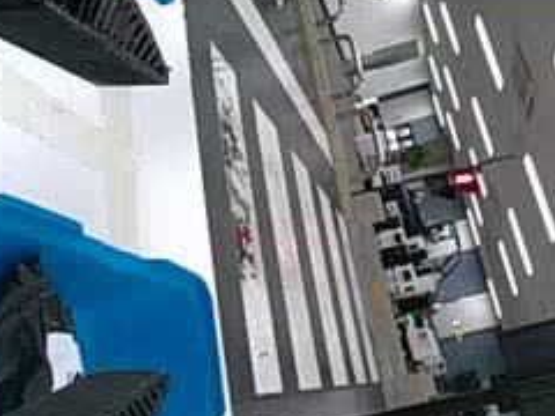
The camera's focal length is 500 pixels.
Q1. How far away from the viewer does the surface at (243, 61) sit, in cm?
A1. ~411.4 centimeters.

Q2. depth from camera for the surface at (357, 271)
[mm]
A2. ~6688 millimeters.

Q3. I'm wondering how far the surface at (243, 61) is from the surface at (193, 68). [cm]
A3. ~119.9 centimeters.

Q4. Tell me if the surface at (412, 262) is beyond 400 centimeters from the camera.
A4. Yes.

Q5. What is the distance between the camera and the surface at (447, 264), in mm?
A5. ~8294 millimeters.

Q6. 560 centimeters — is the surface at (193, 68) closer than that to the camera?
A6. Yes.

